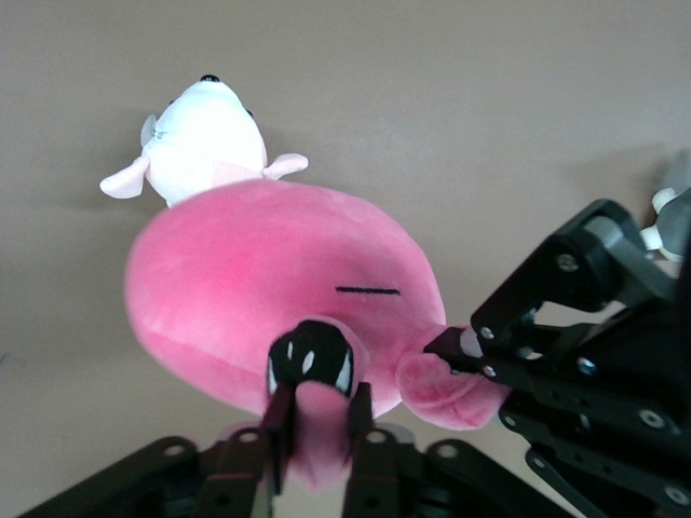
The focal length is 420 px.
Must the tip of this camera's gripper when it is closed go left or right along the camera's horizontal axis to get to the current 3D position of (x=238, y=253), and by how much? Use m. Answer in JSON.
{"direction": "left", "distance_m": 0.041}

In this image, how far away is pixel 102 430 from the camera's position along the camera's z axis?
496mm

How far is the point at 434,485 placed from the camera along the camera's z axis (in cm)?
10.5

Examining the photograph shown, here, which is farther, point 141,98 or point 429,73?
point 429,73

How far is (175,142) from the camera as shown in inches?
12.69

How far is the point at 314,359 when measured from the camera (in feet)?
0.51

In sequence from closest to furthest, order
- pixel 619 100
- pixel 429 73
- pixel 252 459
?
pixel 252 459
pixel 429 73
pixel 619 100

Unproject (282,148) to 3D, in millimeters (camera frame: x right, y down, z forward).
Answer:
(-81, -140, 508)

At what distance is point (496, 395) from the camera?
17.0cm

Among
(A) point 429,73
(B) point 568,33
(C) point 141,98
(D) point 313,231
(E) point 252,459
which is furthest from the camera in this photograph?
(B) point 568,33

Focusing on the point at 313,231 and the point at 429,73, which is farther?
the point at 429,73

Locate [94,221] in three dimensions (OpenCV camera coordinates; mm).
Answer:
(-281, -46, 458)

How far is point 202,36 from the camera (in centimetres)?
46.1

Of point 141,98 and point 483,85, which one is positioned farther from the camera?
point 483,85

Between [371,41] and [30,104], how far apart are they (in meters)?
0.38

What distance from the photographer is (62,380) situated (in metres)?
0.47

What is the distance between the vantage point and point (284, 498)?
58.2 centimetres

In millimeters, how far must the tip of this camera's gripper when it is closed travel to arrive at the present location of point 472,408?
61

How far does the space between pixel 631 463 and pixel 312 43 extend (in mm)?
509

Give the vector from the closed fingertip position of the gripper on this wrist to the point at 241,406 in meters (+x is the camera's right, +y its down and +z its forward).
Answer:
(-0.040, 0.004, 0.030)

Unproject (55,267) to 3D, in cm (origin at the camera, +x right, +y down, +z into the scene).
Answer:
(-32.1, 0.4, 45.3)

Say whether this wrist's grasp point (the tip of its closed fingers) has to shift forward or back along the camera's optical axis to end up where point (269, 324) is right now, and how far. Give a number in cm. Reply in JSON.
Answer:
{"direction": "forward", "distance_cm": 2.4}

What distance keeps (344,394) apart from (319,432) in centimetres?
1.6

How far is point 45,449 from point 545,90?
80.8 cm

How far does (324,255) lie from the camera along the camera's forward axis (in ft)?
0.63

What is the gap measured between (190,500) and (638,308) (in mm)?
135

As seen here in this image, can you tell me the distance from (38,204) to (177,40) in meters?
0.23
